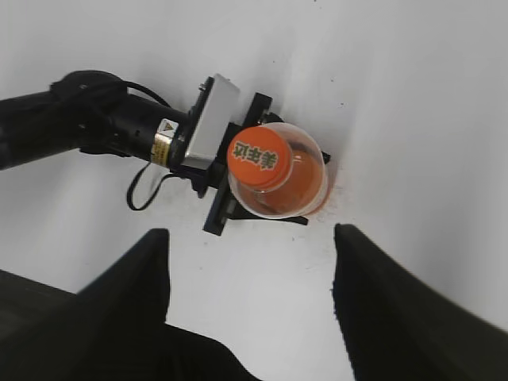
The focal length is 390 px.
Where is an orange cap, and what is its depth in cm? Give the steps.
Location: (259, 156)
Edges: (230, 143), (288, 172)
Span in pixels = sqrt((288 - 230)**2 + (172 - 143)**2) = 65 px
Real span ~ 3.1 cm
Distance = focal length * real span / span in pixels = 390 * 3.1 / 65 = 18.6 cm
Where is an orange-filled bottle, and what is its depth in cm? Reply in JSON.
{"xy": [275, 164], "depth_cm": 18.1}
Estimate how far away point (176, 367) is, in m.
0.426
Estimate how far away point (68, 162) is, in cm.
47.7
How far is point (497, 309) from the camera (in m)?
0.361
